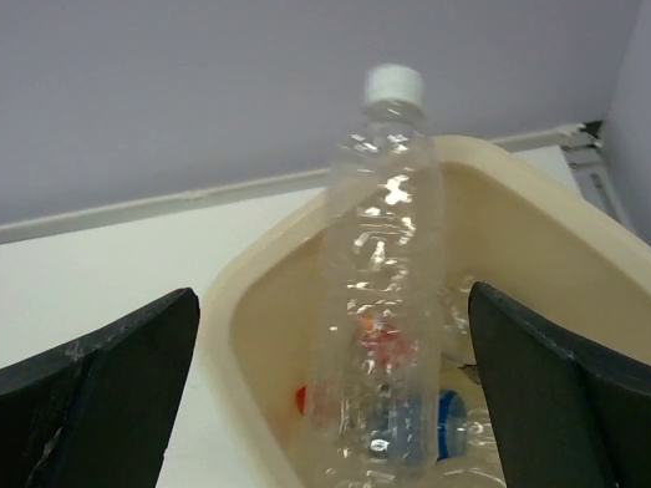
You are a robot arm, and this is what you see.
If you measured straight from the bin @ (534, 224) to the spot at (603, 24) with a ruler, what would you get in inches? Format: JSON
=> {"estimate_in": 14.0}
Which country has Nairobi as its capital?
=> Nairobi is the capital of Kenya.
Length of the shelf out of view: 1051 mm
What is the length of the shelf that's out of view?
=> 1051 mm
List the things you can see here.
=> A clear plastic bottle with a white cap, a cream-coloured bin with other items inside, a white surface, and two dark gripper fingers.
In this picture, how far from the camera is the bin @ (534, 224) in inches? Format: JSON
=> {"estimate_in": 10.5}
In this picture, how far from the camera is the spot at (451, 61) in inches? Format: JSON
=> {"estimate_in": 20.7}
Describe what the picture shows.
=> A clear, empty-looking plastic bottle with a white cap is upright between two dark gripper fingers, with a cream bin holding more items behind it.
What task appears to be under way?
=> Moving a plastic bottle at a bin
